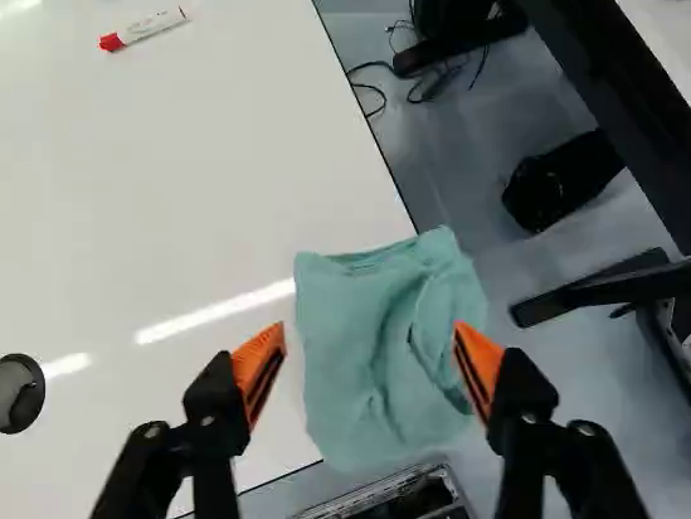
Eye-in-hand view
The segment joining the surface at 473,77 and the surface at 645,348 has a length of 1.222 metres.
The segment joining the surface at 502,318 and the surface at 374,58 has a length of 1.194 metres.
The segment joining the surface at 175,301 and the surface at 145,44 has a length of 0.363 metres.
For the surface at 645,348 versus the surface at 497,100, the deeper object is the surface at 497,100.
The camera sees the surface at 473,77 at a depth of 1.259 metres.
